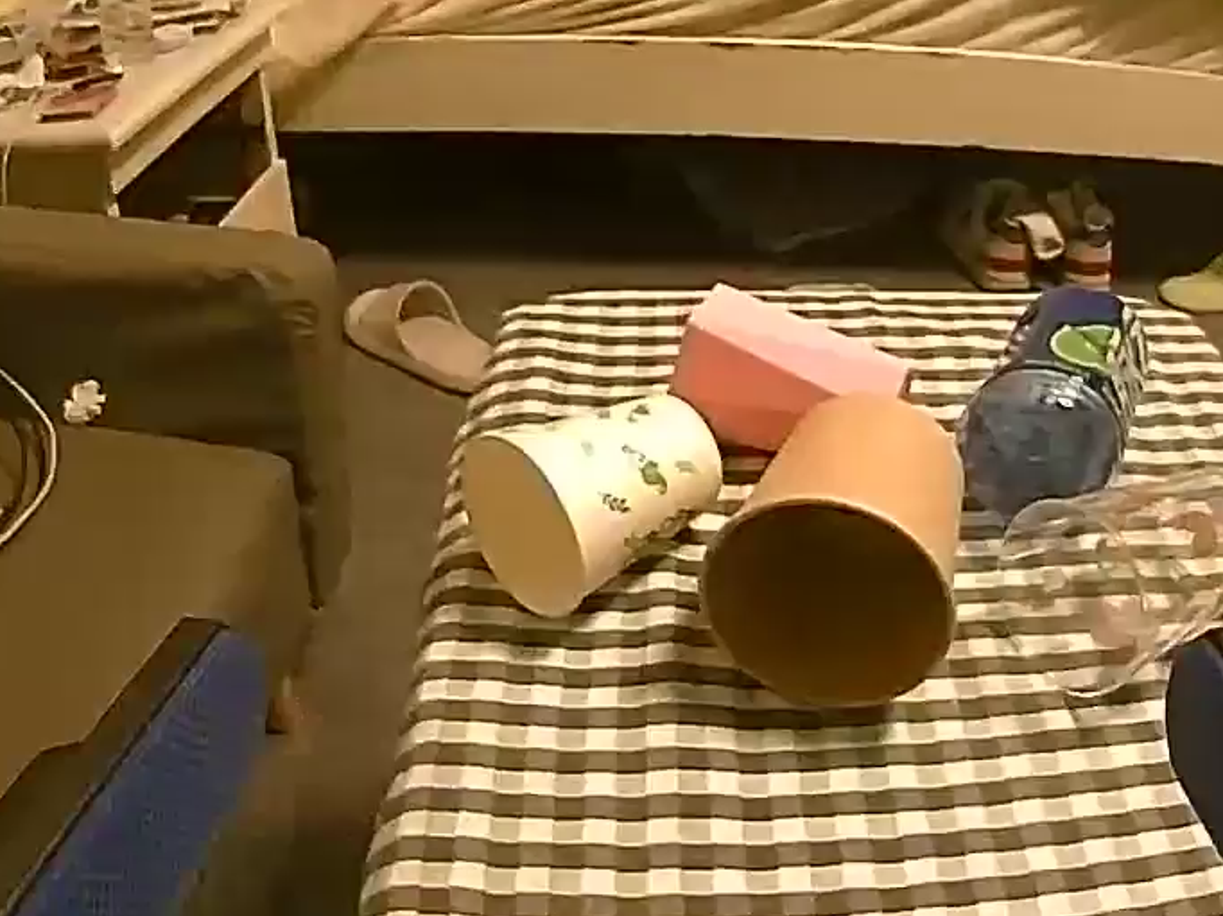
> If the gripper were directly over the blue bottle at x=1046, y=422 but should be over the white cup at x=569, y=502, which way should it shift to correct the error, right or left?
left
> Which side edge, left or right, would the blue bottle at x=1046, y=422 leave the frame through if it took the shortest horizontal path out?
right
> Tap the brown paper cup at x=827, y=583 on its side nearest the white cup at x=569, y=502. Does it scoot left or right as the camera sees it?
right
